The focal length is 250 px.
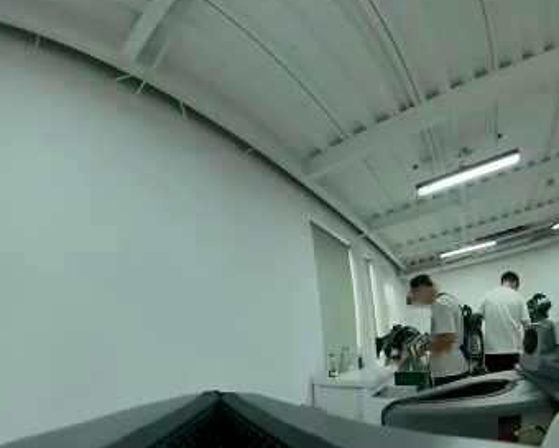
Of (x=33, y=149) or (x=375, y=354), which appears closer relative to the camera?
(x=33, y=149)

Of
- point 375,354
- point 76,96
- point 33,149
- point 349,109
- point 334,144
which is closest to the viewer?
point 33,149

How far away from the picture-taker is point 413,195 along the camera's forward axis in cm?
337.2

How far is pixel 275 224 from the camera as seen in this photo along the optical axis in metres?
2.095

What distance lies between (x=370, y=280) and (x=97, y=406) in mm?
4090

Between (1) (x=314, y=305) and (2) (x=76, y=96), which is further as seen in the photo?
(1) (x=314, y=305)

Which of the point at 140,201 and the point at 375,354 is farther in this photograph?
the point at 375,354

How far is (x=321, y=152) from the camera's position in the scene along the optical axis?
249.6 centimetres

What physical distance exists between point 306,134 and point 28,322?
92.16 inches

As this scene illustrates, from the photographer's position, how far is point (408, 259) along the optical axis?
5.732 metres

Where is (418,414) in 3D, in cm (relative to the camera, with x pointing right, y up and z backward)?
(9.2, -10.8, -12.0)

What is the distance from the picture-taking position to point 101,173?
3.365ft

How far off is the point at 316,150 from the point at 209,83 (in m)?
1.189

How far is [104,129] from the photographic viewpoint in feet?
3.695

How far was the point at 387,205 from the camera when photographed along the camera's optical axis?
11.694ft

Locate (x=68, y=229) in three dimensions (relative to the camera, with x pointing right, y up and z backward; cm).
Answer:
(-86.3, 1.3, -80.4)

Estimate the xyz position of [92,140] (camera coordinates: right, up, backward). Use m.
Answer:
(-0.917, 0.474, -1.047)

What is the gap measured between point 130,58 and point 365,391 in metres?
2.620

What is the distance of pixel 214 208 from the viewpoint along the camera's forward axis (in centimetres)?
158.0

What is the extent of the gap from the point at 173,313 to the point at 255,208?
42.92 inches

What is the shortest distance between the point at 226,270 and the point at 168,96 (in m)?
1.334

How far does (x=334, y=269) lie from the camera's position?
320.5cm

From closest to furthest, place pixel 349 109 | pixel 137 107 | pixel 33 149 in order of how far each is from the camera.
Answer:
pixel 33 149, pixel 137 107, pixel 349 109
